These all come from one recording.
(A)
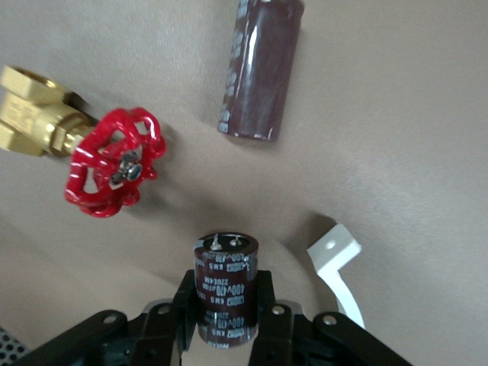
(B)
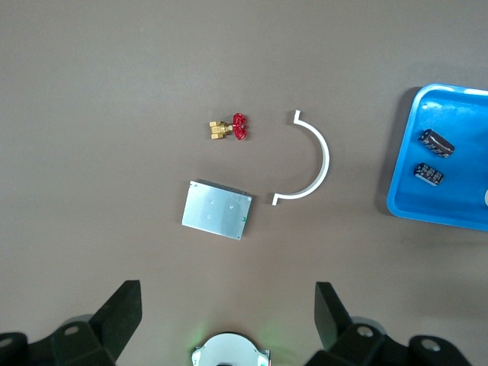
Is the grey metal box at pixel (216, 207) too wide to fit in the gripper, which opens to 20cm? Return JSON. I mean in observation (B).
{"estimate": false}

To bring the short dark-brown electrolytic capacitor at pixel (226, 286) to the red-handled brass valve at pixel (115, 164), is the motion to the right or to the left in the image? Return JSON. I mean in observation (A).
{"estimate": "left"}

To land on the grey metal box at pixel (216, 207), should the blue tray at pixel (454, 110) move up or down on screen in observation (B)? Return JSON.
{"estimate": "down"}

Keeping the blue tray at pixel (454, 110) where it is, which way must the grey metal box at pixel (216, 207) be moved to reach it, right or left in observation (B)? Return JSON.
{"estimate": "right"}

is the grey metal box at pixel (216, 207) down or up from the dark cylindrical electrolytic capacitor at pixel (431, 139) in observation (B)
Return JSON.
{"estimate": "down"}

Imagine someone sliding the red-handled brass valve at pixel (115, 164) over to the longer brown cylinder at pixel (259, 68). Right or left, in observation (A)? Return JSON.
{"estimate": "right"}

